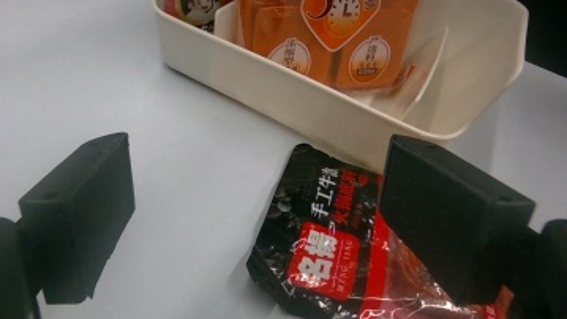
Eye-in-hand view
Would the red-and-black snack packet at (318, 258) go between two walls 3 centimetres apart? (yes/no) No
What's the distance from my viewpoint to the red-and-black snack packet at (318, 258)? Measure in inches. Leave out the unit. 7.2
